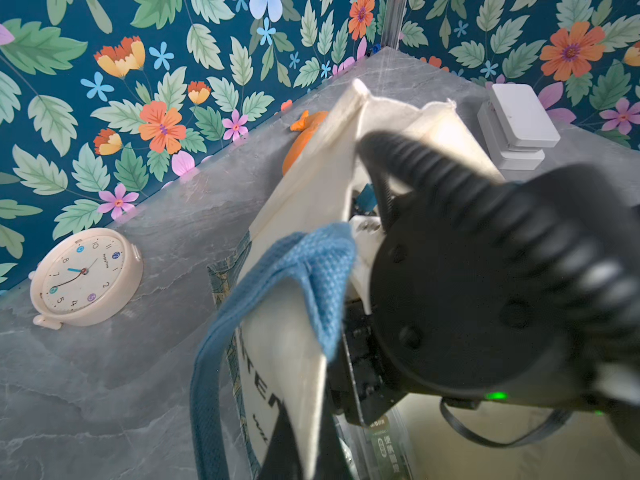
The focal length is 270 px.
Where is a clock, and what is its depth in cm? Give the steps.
Position in the image: (86, 277)
Edges: (81, 232), (91, 324)
Apparent size = sqrt((91 - 81)^2 + (324 - 232)^2) = 93 px
True size: about 12.6 cm
Depth = focal length * true size / apparent size = 270 * 12.6 / 93 = 36.6 cm
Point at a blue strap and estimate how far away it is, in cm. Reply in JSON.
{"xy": [313, 257], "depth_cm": 7.6}
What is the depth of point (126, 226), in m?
0.436
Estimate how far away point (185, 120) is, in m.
0.452
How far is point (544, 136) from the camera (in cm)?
41.2
